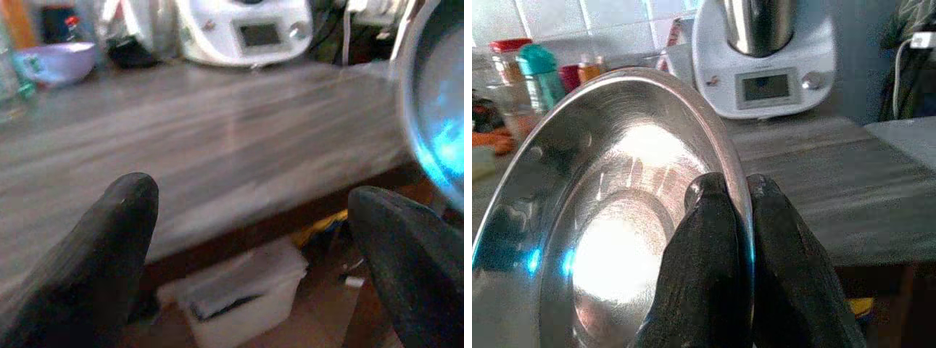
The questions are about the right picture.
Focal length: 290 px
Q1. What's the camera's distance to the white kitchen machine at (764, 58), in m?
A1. 0.602 metres

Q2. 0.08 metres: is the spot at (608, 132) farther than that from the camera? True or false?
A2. true

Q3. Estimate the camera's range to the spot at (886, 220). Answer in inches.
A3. 10.7 inches

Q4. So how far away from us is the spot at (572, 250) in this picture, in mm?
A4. 163 millimetres

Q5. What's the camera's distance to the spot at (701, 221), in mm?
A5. 69 millimetres

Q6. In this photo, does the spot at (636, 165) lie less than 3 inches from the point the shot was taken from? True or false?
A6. false

